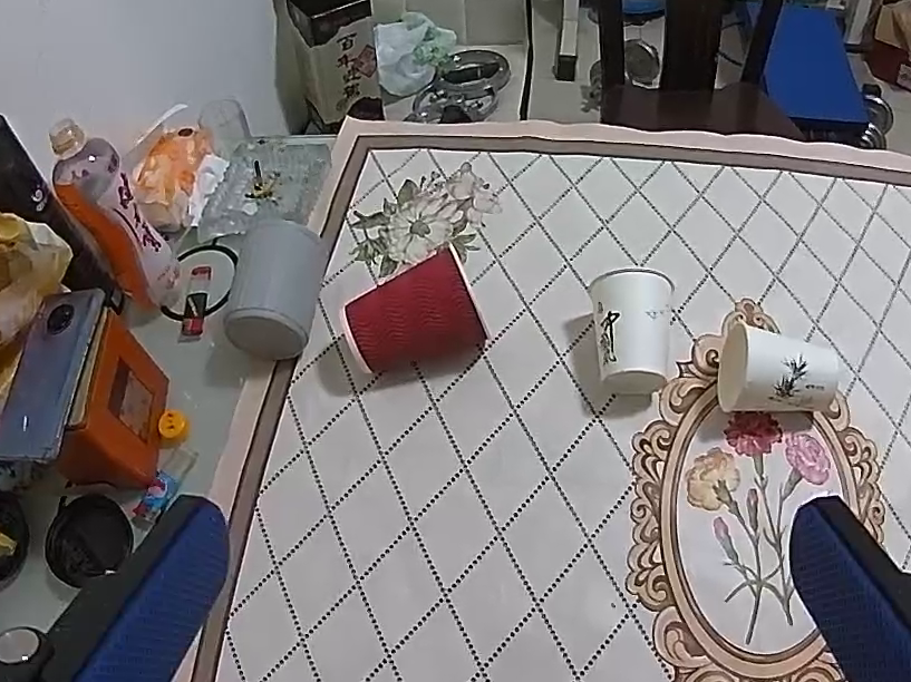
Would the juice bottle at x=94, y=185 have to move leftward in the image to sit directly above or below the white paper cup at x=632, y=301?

no

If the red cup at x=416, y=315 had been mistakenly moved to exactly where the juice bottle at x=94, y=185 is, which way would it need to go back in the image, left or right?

right

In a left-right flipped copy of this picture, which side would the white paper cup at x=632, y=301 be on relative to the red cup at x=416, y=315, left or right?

left

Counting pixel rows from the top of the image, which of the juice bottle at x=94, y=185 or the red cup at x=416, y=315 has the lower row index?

the juice bottle

